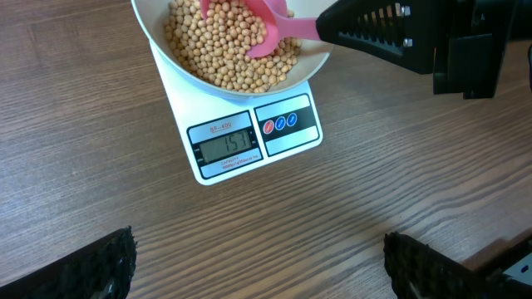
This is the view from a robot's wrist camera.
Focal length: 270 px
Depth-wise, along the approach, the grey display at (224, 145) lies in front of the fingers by nineteen centimetres.
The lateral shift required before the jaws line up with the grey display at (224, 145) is four centimetres to the left.
